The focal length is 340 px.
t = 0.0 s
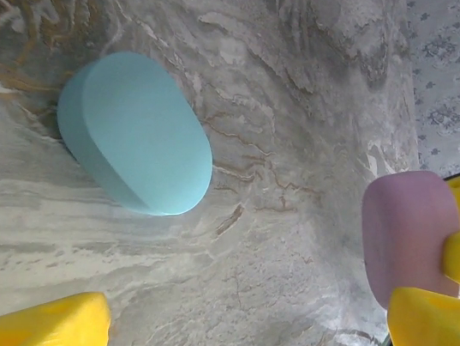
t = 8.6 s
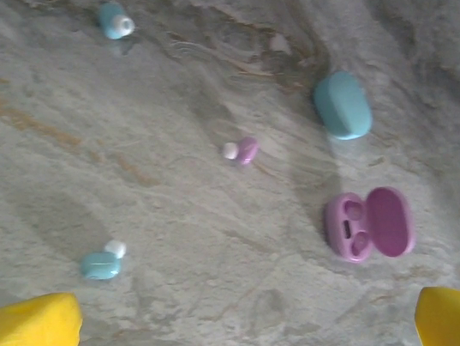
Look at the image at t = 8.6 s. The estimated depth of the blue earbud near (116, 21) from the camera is twenty-one centimetres.
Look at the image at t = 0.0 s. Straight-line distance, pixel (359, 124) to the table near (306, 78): eleven centimetres.
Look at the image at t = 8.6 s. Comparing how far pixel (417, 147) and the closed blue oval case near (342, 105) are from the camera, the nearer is the closed blue oval case near (342, 105).
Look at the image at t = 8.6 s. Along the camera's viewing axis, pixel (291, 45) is thirty centimetres out.
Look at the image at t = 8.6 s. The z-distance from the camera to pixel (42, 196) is nineteen centimetres.
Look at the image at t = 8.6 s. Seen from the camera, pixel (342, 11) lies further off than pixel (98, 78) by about twelve centimetres.
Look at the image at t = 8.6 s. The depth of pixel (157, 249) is twenty-two centimetres.
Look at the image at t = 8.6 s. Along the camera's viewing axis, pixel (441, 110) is forty centimetres out.
